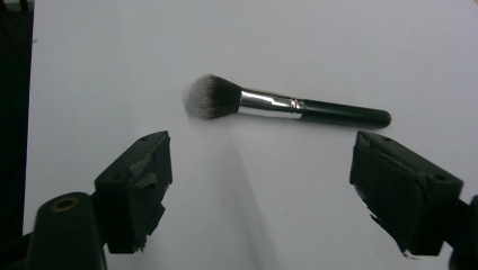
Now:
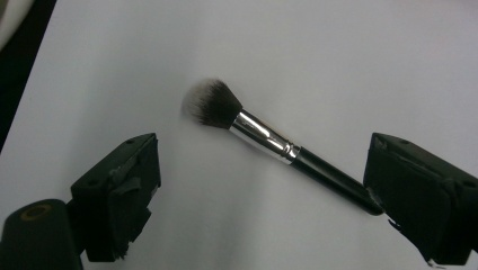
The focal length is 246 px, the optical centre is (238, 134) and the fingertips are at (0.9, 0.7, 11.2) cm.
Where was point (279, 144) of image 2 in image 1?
[284, 104]
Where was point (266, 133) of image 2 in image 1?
[270, 99]
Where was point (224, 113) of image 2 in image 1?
[228, 100]
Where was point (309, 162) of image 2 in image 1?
[317, 108]
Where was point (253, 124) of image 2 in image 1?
[256, 97]
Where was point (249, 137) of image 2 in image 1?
[257, 109]
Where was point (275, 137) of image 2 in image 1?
[279, 99]
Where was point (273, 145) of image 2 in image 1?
[280, 106]
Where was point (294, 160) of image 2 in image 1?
[303, 111]
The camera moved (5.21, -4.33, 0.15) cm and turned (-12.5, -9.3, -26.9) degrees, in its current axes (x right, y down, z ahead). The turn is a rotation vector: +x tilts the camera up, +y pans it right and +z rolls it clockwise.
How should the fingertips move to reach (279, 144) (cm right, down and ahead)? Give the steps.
Same point in image 1: (284, 104)
Lens distortion: small
Corrected for the turn = (284, 104) rotated by (12.5, 9.3, 26.9) degrees = (351, 83)
Shift in x = 351 − 279 = 72 px
Pixels from centre = 351 − 238 = 113 px
Depth = (focal length × move right − pixels from centre × move ahead) / shift = (246 × 5.21 − 113 × 0.15) / 72 = (1281.66 − 16.95) / 72 = 1264.71 / 72 = 17.6 cm
Right of the camera = (x − centre x) × depth / focal length = (279 − 238) × 17.6 / 246 = 2.9 cm
Down from the camera = (y − centre y) × depth / focal length = (144 − 134) × 17.6 / 246 = 0.7 cm
Offset = (right, down, depth) − fingertips = (2.9, 0.7, 17.6) − (0.9, 0.7, 11.2) = (2.0, 0.0, 6.4) cm
Is that point where the fingertips would close? no
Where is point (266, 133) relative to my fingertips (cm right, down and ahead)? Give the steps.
Same point in image 1: (270, 99)
Lens distortion: small
Corrected for the turn = (270, 99) rotated by (12.5, 9.3, 26.9) degrees = (340, 71)
Shift in x = 340 − 266 = 74 px
Pixels from centre = 340 − 238 = 102 px
Depth = (focal length × move right − pixels from centre × move ahead) / shift = (246 × 5.21 − 102 × 0.15) / 74 = (1281.66 − 15.3) / 74 = 1266.36 / 74 = 17.1 cm
Right of the camera = (x − centre x) × depth / focal length = (266 − 238) × 17.1 / 246 = 1.9 cm
Down from the camera = (y − centre y) × depth / focal length = (133 − 134) × 17.1 / 246 = -0.1 cm
Offset = (right, down, depth) − fingertips = (1.9, -0.1, 17.1) − (0.9, 0.7, 11.2) = (1.0, -0.8, 5.9) cm
Is that point where the fingertips would close? no
